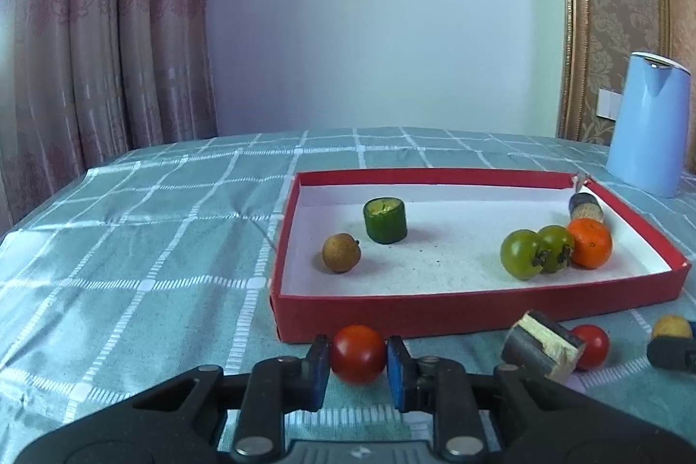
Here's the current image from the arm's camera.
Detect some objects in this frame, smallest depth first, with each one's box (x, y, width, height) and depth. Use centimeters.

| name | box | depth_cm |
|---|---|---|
| green tomato | [500, 230, 48, 51] | 22.5 |
| green tomato | [537, 225, 37, 48] | 23.3 |
| small orange fruit | [567, 218, 45, 51] | 23.8 |
| green cucumber piece | [363, 197, 44, 48] | 26.5 |

